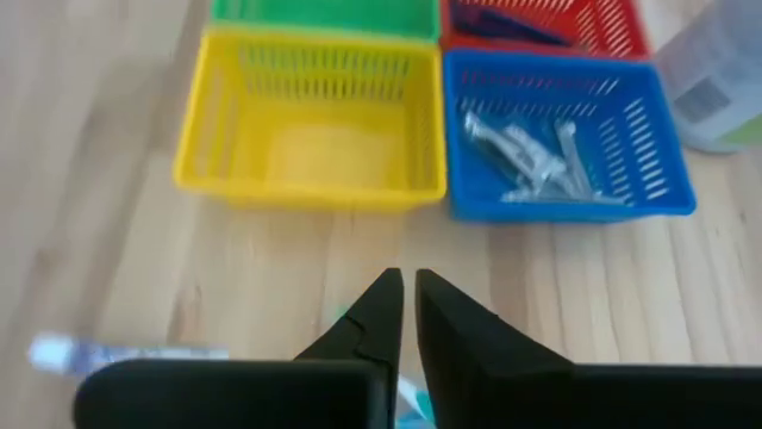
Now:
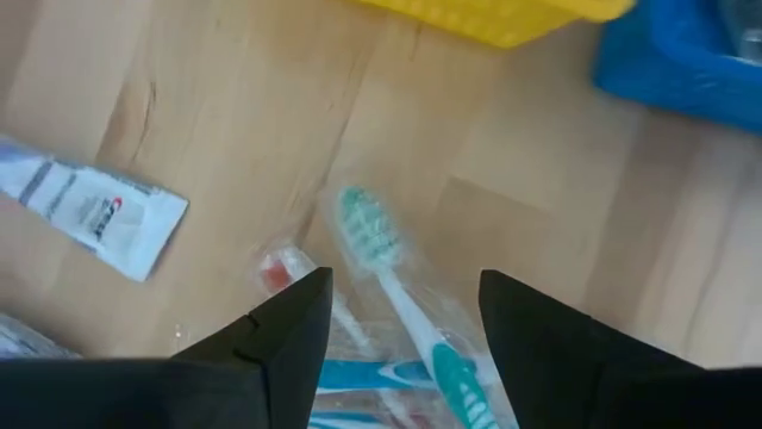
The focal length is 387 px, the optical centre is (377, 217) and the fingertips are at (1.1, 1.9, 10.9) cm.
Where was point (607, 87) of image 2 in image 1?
[462, 221]
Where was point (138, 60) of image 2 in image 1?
[186, 274]
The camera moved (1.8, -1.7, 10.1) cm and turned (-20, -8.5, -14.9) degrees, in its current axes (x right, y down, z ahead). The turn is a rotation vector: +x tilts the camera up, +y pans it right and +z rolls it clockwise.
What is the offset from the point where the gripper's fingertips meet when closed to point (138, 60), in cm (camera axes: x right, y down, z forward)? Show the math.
Match in image 1: (186, 274)
Lens distortion: small
Corrected for the turn = (186, 274) rotated by (20, 8.5, 14.9) degrees = (258, 97)
Shift in x = 258 - 138 = 120 px
Pixels from centre = 258 - 377 = -119 px
Depth = (focal length * move right - pixels from centre * move ahead) / shift = (387 * 1.8 - (-119) * 10.1) / 120 = (696.6 - (-1201.9)) / 120 = 1898.5 / 120 = 15.8 cm
Right of the camera ~ -9.9 cm
Down from the camera ~ -6.5 cm
From the fingertips = (right, down, depth) - fingertips = (-9.9, -6.5, 15.8) - (1.1, 1.9, 10.9) = (-11.0, -8.4, 4.9) cm
Between the fingers? no
